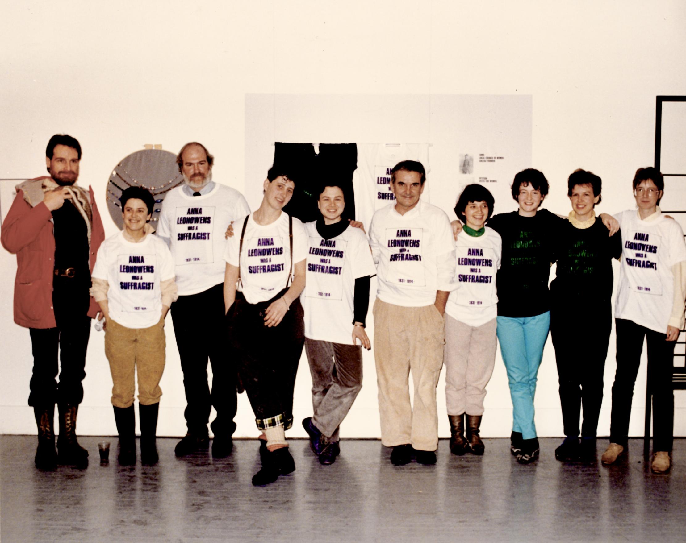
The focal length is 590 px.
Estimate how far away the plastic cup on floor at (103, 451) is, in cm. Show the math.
Edges: (103, 442), (106, 464)
Physical size ≈ 13.1 cm
Size in the image = sqrt((106 - 103)^2 + (464 - 442)^2) = 22 px
Distance from the camera = focal length * physical size / size in the image = 590 * 13.1 / 22 = 351.3 cm
